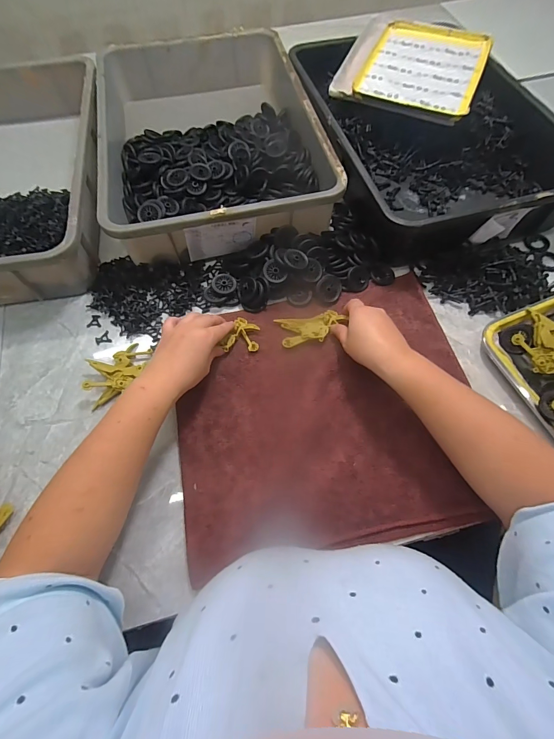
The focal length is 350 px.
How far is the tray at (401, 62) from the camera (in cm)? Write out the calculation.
Edges: (346, 55), (478, 87)
True span ≈ 25.1 cm
Span in the image = √((478 - 346)² + (87 - 55)²) = 136 px
Depth = focal length × true span / span in the image = 350 × 25.1 / 136 = 64.6 cm
